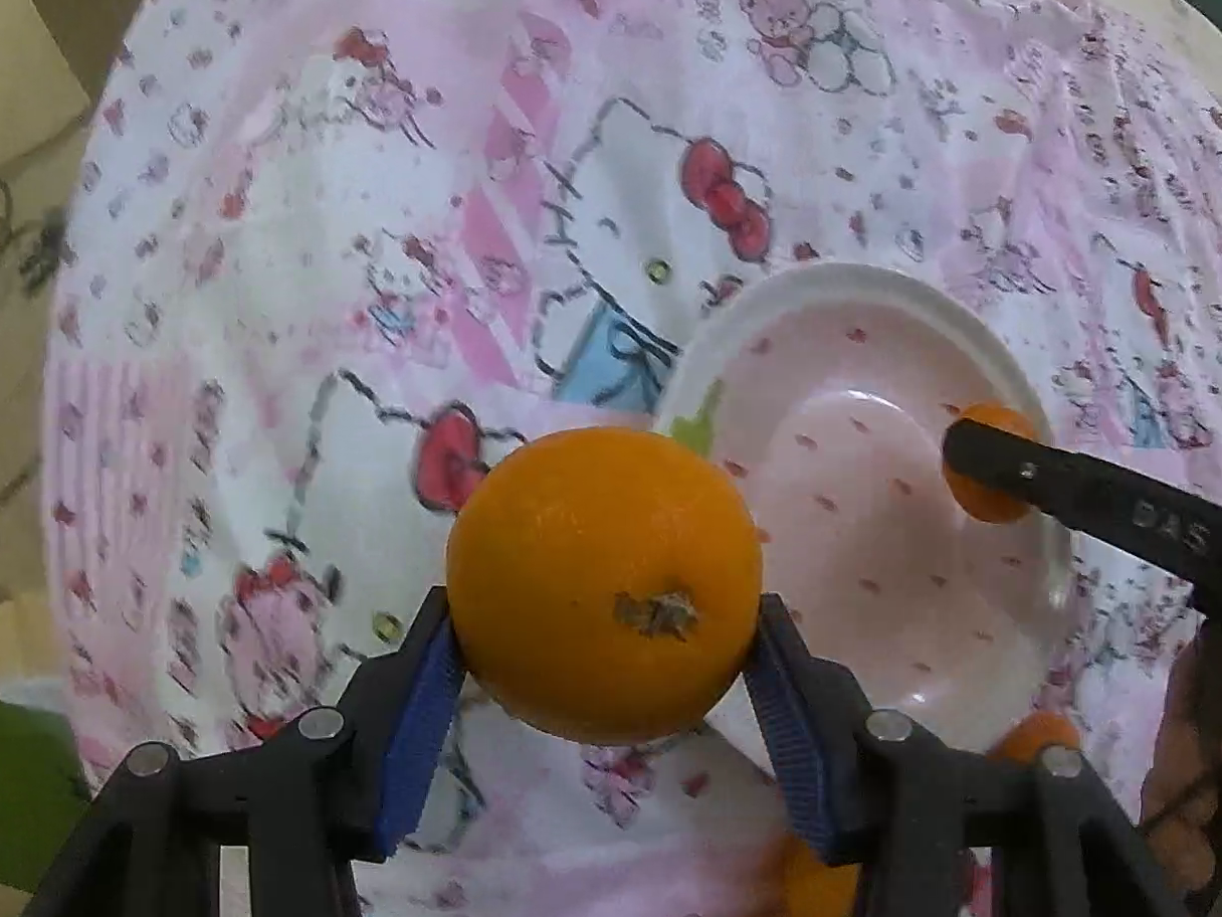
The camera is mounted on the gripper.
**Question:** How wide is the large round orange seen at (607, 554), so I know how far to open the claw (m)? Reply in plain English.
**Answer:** Width-wise, the large round orange seen at (607, 554) comes in at 0.052 m.

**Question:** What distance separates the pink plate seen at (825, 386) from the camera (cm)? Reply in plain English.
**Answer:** The z-distance from the camera to the pink plate seen at (825, 386) is 23.0 cm.

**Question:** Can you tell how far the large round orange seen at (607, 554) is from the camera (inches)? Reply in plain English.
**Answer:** The large round orange seen at (607, 554) appears at a camera distance of 3.5 in.

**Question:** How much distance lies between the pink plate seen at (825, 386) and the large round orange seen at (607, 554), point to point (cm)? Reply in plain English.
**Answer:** Measured point to point, the pink plate seen at (825, 386) and the large round orange seen at (607, 554) are 16.9 cm apart.

